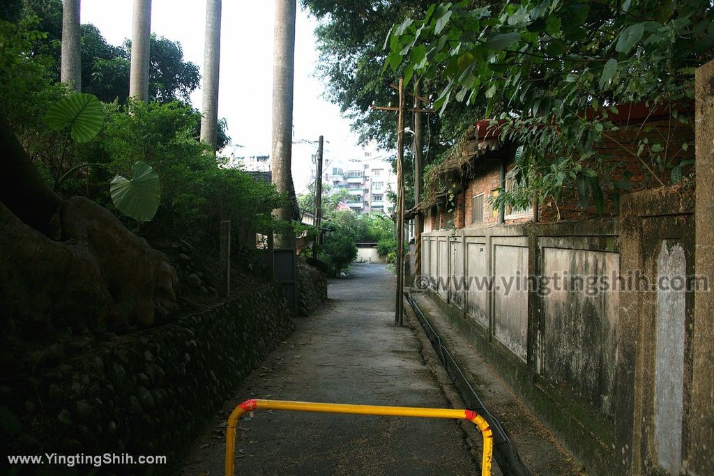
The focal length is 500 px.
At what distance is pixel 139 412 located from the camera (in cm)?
354

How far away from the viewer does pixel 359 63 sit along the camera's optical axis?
55.0 feet

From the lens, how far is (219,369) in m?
5.68

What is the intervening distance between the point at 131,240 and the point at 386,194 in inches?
1022

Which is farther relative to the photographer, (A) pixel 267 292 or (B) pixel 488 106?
(A) pixel 267 292

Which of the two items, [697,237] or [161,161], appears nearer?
[697,237]

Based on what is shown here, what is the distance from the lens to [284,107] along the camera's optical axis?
14.3 metres

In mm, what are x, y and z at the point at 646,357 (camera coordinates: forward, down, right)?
(2938, 711, 1718)

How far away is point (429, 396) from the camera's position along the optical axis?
6.20 meters

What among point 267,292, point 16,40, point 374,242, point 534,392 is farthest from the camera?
point 374,242

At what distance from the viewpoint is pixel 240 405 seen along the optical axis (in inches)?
114

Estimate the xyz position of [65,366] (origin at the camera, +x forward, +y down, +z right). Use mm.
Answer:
(3105, 809, -1825)

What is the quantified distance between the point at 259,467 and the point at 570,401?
2.79m

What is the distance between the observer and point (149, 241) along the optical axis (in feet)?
22.0

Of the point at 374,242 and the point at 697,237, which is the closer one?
the point at 697,237

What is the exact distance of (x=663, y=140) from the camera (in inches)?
265

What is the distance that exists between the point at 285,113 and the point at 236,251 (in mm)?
5339

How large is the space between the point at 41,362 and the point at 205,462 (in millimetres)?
1699

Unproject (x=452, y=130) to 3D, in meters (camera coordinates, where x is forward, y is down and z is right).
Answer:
(15.27, -3.31, 2.93)

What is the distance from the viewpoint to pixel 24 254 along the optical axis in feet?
10.8

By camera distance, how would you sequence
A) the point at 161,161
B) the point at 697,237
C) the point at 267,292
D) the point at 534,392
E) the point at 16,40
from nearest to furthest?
the point at 697,237
the point at 16,40
the point at 534,392
the point at 161,161
the point at 267,292

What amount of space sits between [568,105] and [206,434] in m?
4.32

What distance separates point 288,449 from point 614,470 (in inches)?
103
